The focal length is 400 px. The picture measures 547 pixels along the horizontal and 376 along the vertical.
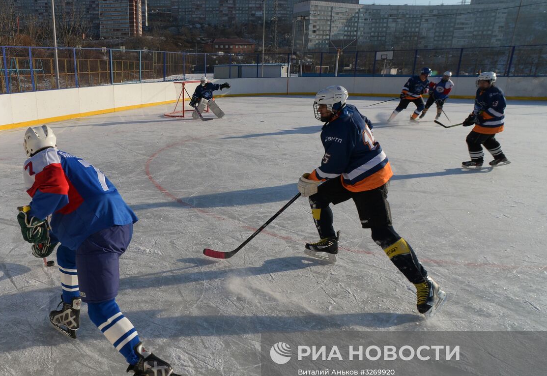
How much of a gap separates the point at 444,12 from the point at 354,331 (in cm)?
7171

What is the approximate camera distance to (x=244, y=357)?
7.20 ft

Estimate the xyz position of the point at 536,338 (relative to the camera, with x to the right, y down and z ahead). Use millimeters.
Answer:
(1580, 908, 2417)

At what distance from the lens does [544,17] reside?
5100 centimetres

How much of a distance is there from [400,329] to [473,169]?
4.75 m

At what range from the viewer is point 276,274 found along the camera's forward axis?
3133 millimetres

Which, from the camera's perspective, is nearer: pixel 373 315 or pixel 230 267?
pixel 373 315

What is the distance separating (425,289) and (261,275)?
1.18m

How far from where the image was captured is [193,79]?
67.7 feet

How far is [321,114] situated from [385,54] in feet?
69.9

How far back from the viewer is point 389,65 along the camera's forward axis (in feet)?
72.9

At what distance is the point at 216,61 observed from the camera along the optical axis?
23.3 meters

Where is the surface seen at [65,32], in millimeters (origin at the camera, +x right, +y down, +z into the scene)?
(-13666, -10157, 26161)

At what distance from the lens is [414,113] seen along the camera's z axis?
11073 mm

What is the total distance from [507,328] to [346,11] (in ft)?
182

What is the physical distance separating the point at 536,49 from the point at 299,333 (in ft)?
72.6

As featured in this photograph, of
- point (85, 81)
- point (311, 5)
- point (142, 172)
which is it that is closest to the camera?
point (142, 172)

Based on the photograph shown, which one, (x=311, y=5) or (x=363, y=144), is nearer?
(x=363, y=144)

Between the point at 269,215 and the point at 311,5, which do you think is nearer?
the point at 269,215

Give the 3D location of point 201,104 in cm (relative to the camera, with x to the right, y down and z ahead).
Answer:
(-208, -237, 1150)

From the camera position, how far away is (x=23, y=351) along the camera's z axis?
7.06 feet

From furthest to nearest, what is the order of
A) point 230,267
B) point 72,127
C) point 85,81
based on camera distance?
point 85,81 → point 72,127 → point 230,267

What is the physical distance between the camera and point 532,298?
2864 mm
